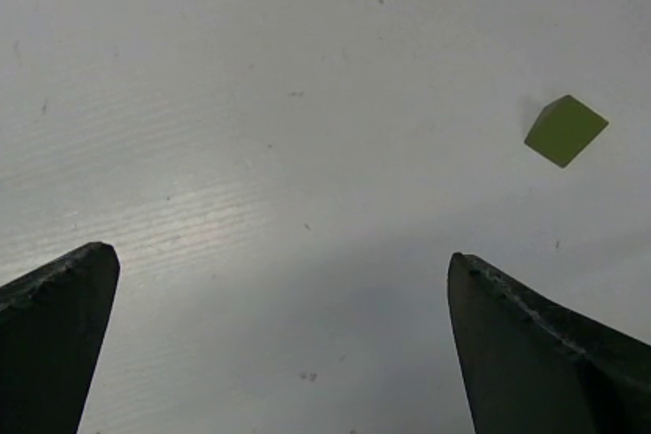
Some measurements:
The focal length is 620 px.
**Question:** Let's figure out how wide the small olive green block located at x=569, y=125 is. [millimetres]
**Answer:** It measures about 32 millimetres.

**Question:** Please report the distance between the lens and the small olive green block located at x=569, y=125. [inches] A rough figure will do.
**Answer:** The depth is 14 inches.

